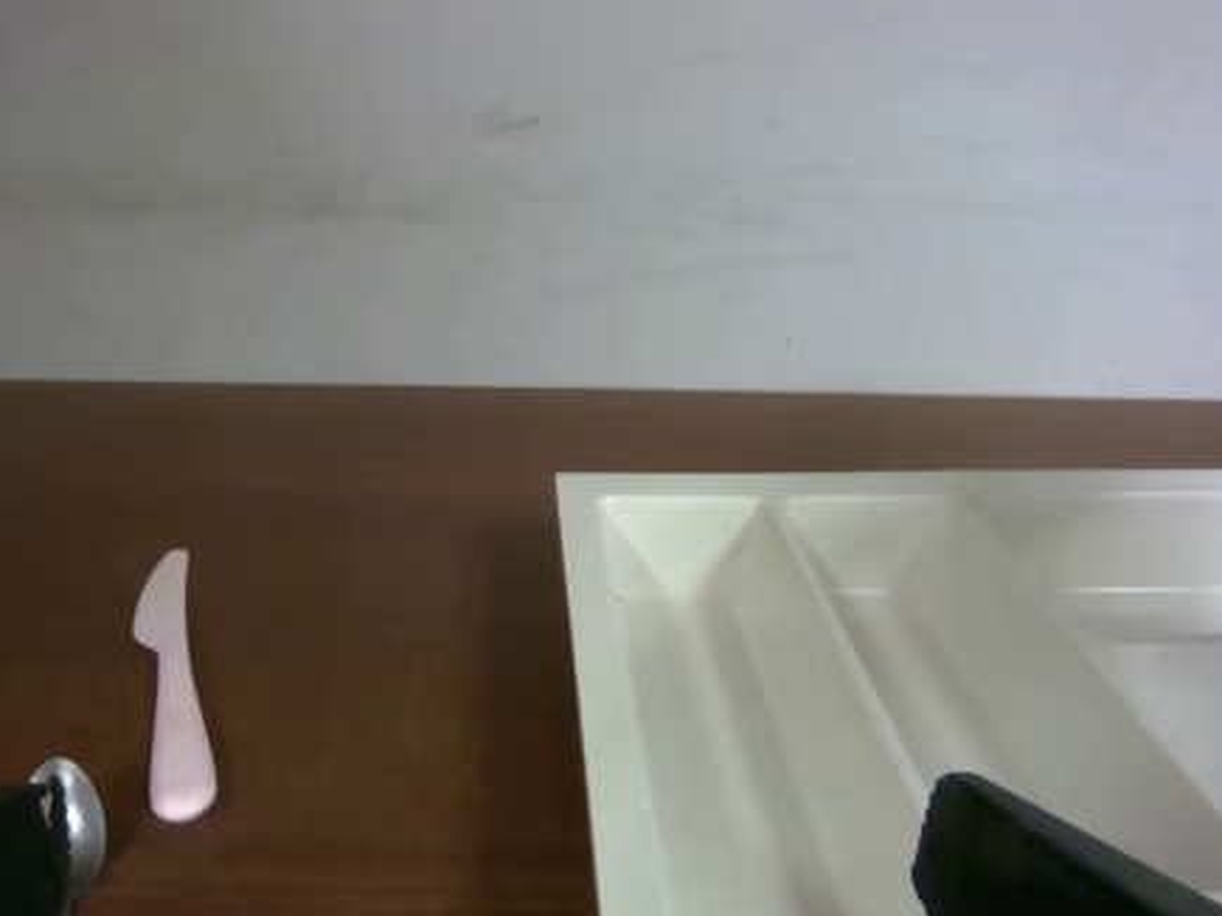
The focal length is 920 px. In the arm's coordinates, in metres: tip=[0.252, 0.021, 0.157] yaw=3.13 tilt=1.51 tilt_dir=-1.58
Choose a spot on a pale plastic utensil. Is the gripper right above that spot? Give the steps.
Pale plastic utensil: pixel (186, 785)
Where the gripper would land: below the picture
Error right in the picture ≈ -0.106 m
Error up in the picture ≈ 0.155 m
Picture right, in the arm's axes = (cos(yaw), sin(yaw)) = (cos(3.13), sin(3.13)) = (-1.000, 0.012)
Picture up, in the arm's axes = (-sin(yaw), cos(yaw)) = (-0.012, -1.000)
Move = error right × picture right + error up × picture up = -0.106 × (-1.000, 0.012) + 0.155 × (-0.012, -1.000) = (0.104, -0.156) m
Goal = tip + move = (0.252, 0.021) + (0.104, -0.156) = (0.356, -0.135) m
Length of the move = √(0.104² + (-0.156)²) = 0.187 m
Lined up (within 0.02 m)? 0.187 ≥ 0.02, so no
